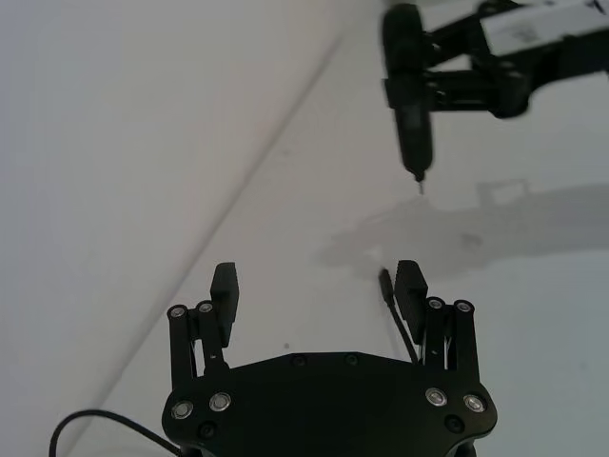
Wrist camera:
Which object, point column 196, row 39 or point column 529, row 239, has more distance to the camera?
point column 196, row 39
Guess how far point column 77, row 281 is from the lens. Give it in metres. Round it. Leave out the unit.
0.38
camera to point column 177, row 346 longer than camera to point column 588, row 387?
nope
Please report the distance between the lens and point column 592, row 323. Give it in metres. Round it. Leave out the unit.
0.28
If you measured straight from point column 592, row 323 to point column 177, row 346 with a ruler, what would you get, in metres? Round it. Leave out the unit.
0.30
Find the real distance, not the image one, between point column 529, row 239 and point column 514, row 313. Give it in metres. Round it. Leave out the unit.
0.08
